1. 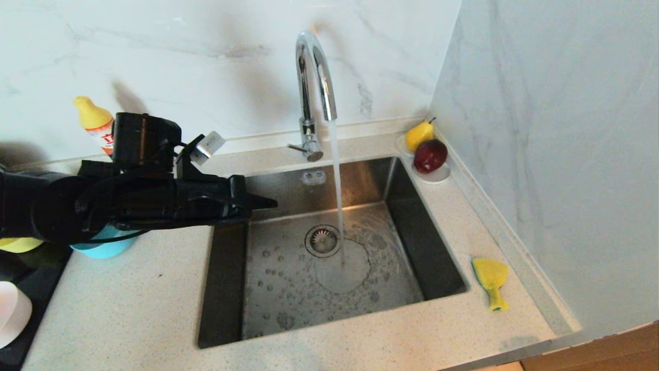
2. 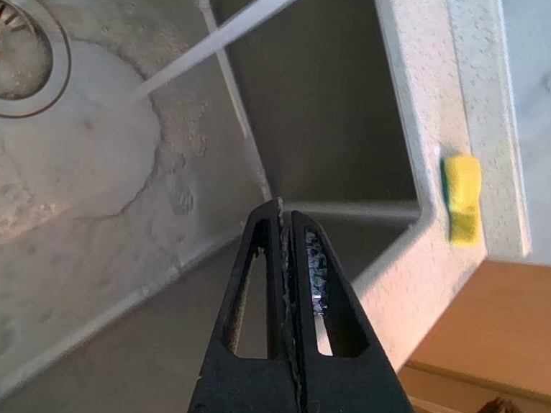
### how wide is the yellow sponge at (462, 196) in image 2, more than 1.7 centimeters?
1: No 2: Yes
2: Yes

